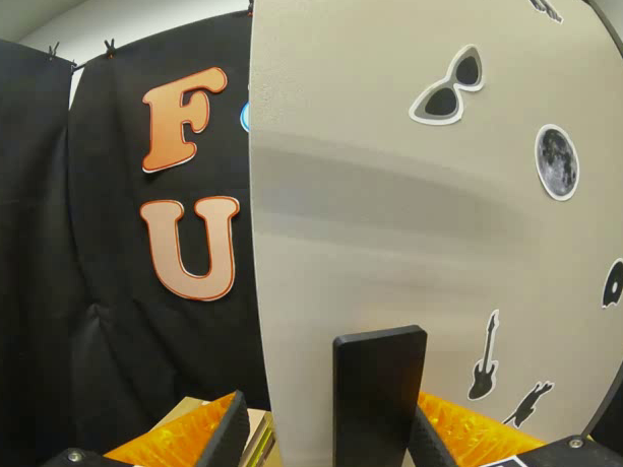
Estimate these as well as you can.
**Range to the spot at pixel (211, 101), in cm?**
70.8 cm

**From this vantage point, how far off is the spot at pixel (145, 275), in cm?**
75.9 cm

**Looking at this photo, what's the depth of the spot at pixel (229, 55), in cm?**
71.0 cm

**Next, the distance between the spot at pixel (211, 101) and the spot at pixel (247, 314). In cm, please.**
57.5 cm

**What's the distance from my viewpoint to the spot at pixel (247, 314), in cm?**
71.1 cm

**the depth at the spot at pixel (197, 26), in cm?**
73.4 cm

